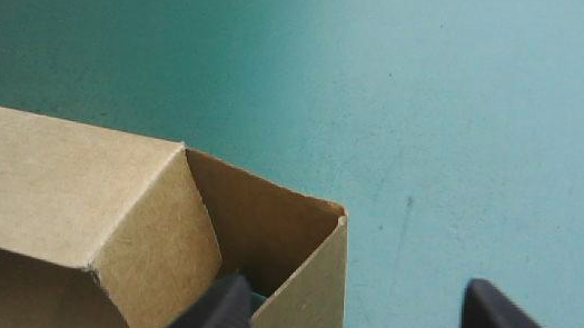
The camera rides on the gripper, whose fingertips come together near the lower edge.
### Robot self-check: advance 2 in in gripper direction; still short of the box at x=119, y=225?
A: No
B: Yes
B

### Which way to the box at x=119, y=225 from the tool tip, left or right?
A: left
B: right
A

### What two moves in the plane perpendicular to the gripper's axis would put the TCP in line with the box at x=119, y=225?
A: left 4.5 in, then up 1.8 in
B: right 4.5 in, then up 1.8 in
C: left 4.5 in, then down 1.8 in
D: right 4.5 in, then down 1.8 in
C

